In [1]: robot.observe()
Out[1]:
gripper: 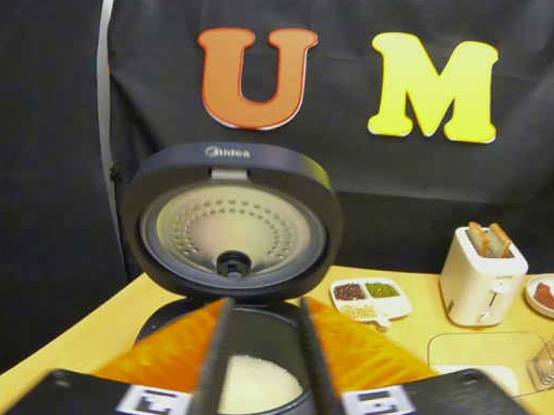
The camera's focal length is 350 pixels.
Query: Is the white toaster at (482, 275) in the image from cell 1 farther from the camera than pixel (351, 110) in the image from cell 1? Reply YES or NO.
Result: NO.
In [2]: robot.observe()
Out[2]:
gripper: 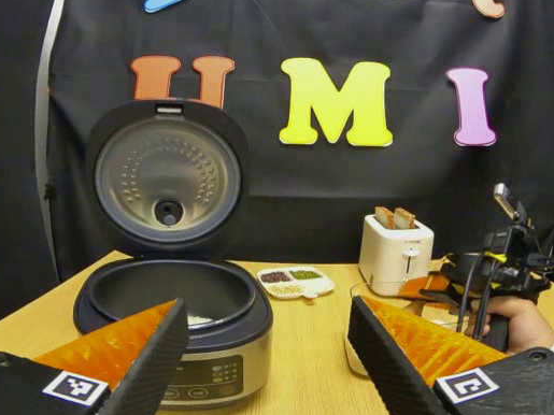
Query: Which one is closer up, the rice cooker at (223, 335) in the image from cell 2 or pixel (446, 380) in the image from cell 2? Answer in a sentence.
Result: Pixel (446, 380) in the image from cell 2 is closest.
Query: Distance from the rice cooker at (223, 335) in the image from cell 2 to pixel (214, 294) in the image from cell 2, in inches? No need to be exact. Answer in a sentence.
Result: I get 5 in.
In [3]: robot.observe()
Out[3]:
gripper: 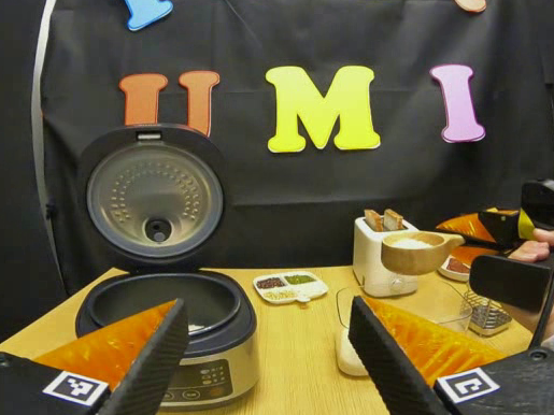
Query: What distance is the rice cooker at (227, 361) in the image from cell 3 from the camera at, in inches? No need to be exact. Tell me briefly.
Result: Estimated at 13 in.
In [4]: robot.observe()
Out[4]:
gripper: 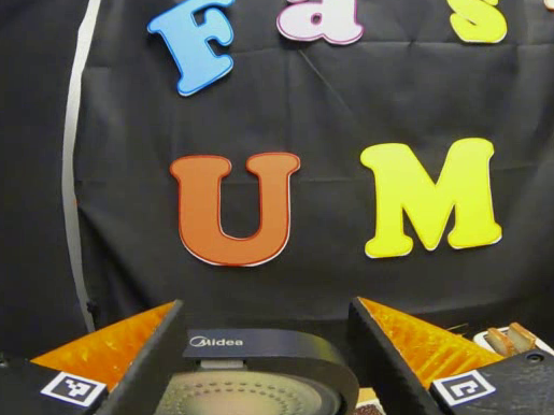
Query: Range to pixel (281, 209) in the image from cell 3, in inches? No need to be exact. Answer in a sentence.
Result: It's 38 in away.
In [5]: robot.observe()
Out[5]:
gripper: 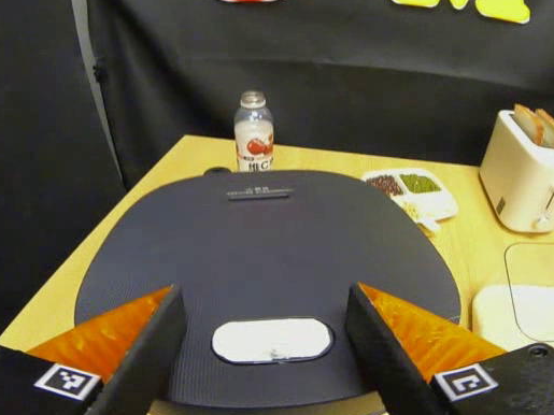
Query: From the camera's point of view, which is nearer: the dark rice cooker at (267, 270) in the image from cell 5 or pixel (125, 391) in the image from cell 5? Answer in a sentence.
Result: Pixel (125, 391) in the image from cell 5 is nearer the lens.
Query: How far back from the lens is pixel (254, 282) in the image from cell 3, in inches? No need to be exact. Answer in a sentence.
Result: Pixel (254, 282) in the image from cell 3 sits about 31 in away.
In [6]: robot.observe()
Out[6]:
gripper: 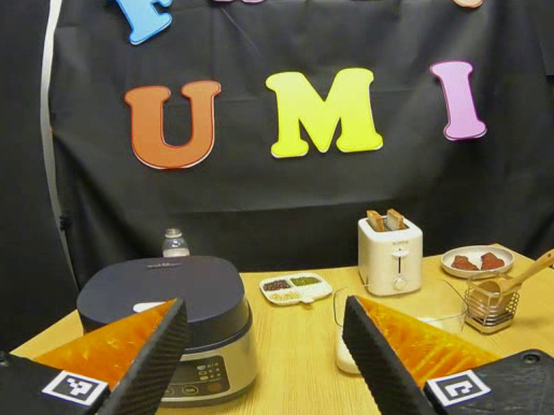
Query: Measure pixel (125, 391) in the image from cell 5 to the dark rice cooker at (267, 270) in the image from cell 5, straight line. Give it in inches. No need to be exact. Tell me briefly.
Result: Approximately 5 in.
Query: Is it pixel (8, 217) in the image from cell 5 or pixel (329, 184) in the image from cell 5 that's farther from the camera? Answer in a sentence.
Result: I'd go with pixel (8, 217) in the image from cell 5.
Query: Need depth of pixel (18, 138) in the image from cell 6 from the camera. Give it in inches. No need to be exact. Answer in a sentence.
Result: It's 31 in away.
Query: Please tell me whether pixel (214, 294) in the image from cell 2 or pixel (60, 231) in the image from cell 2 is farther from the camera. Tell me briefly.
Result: Probably pixel (60, 231) in the image from cell 2.
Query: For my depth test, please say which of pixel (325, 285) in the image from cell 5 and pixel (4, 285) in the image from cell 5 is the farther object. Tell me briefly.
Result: Pixel (4, 285) in the image from cell 5, by depth.
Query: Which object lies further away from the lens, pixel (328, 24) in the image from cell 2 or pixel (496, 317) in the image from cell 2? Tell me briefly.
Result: Pixel (328, 24) in the image from cell 2, by depth.
